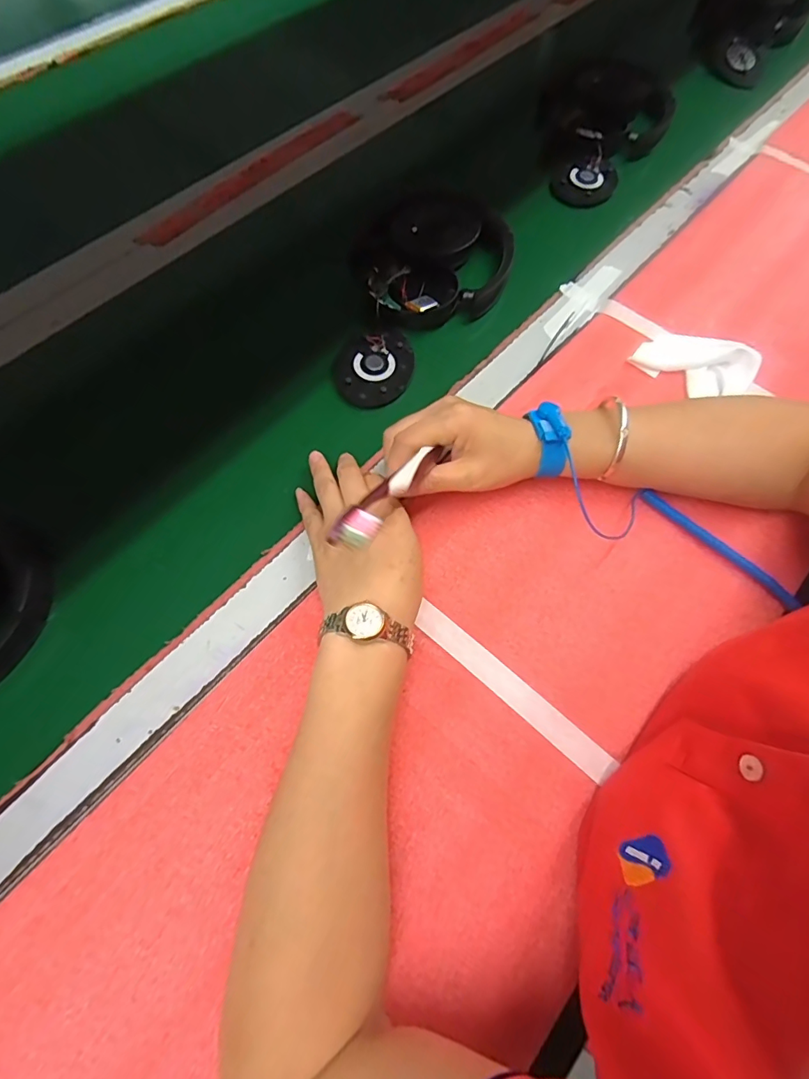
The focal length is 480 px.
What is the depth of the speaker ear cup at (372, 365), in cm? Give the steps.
Opposite edges: (332, 368), (414, 368)
Real size ≈ 7.4 cm
Apparent size = 414 − 332 = 82 px
Distance = focal length × real size / apparent size = 480 × 7.4 / 82 = 43.3 cm
